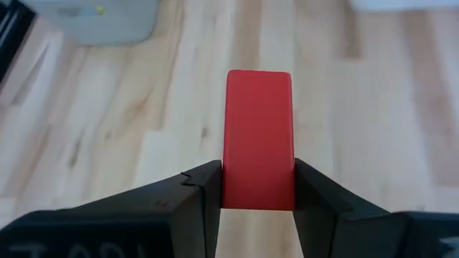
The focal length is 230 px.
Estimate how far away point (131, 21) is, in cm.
30.0
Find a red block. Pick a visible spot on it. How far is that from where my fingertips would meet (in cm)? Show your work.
Where the fingertips would meet: pixel (253, 171), depth ≈ 11.0 cm
Red block: pixel (259, 160), depth ≈ 10.1 cm
Ahead = object depth - fingertip depth = 10.1 - 11.0 = -0.9 cm
Right of the fingertips ≈ 0.2 cm
Down from the fingertips ≈ -0.6 cm
Distance = √(ahead² + right² + down²) = √((-0.9)² + 0.2² + (-0.6)²) = 1.1 cm
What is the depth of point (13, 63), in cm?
33.3
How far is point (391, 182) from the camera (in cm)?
23.3
